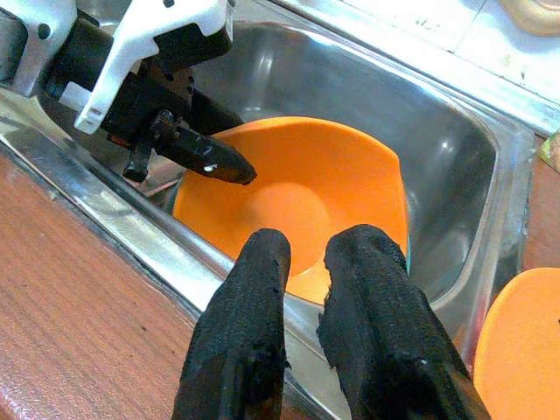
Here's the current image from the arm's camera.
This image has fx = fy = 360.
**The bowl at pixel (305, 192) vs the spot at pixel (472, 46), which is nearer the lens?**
The bowl at pixel (305, 192)

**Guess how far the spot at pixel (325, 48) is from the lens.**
Around 47.0 cm

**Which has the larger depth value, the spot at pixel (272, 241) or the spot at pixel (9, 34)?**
The spot at pixel (9, 34)

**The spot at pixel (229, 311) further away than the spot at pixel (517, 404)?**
No

